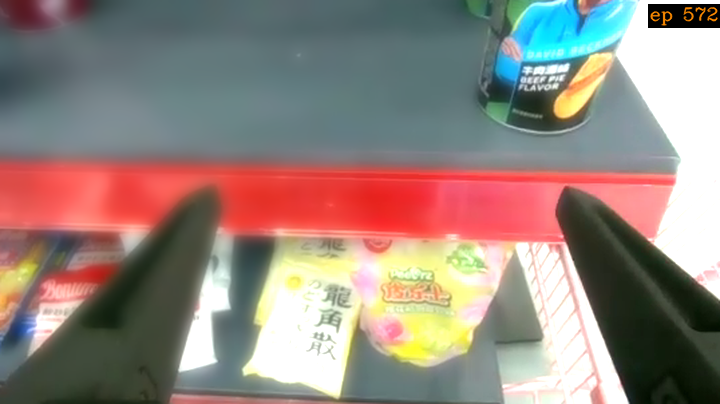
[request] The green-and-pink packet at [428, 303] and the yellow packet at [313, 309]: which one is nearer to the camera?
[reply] green-and-pink packet
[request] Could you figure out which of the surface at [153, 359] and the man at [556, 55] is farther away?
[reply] man at [556, 55]
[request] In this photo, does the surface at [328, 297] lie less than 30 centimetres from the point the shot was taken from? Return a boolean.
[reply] false
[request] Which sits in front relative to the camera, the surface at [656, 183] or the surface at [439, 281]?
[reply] surface at [656, 183]
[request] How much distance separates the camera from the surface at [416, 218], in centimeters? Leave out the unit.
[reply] 23.8
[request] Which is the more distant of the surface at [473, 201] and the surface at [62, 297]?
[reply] surface at [62, 297]
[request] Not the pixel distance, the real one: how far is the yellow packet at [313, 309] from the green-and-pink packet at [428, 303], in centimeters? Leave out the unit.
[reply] 17.7
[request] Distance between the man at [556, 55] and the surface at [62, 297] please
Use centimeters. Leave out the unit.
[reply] 67.7
